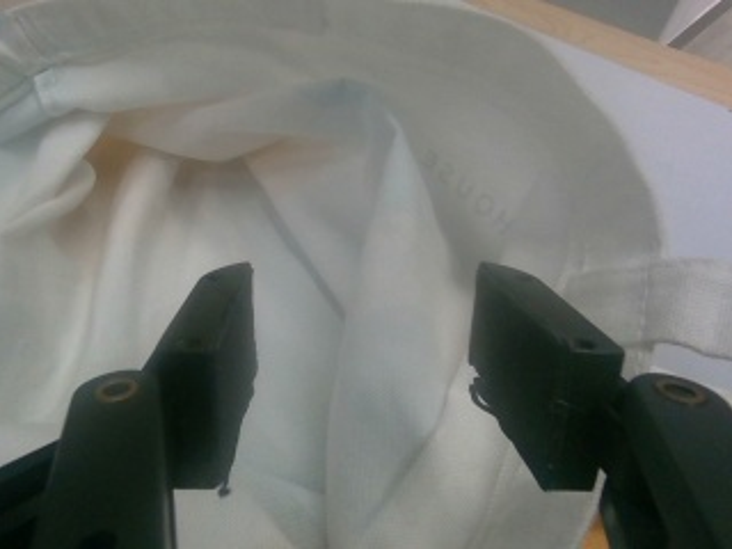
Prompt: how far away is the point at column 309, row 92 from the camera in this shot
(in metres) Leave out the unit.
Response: 0.210

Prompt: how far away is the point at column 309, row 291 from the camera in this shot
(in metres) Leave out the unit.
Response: 0.212

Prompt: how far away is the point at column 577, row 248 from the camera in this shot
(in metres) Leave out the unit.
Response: 0.161

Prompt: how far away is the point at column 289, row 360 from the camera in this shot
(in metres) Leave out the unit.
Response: 0.193

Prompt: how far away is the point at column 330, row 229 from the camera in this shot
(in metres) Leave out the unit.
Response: 0.229

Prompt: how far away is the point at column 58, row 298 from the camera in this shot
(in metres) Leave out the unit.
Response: 0.194

